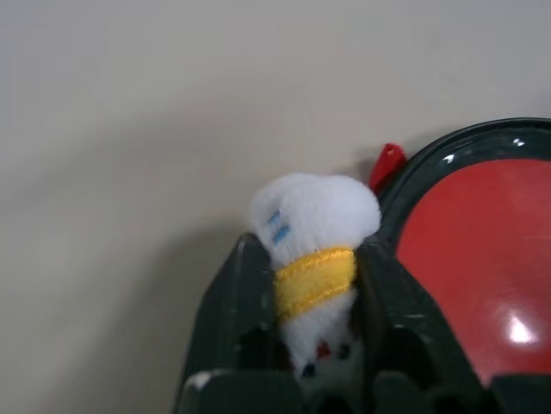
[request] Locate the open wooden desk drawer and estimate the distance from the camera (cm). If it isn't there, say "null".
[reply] null
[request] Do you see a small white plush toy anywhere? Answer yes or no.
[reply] yes
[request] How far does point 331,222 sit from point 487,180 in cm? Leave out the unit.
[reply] 8.7
